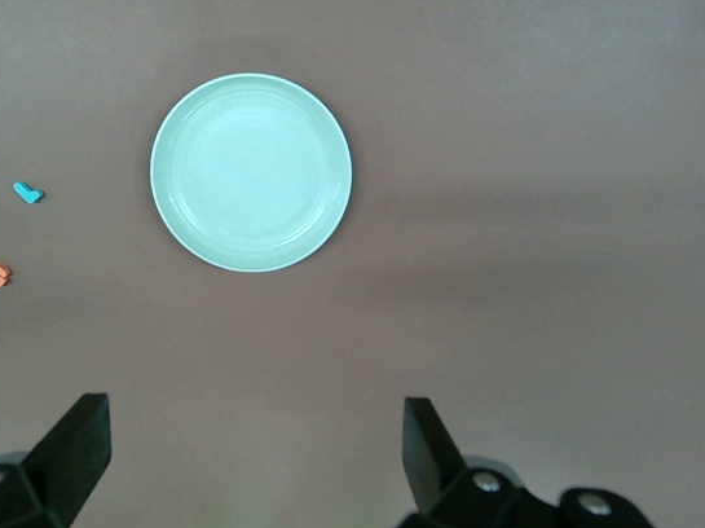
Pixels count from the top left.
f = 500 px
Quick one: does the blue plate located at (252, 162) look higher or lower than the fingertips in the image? Higher
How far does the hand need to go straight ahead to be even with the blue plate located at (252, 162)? 35.8 cm
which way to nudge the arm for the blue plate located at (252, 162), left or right Left
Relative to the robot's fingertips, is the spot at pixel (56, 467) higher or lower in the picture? Lower
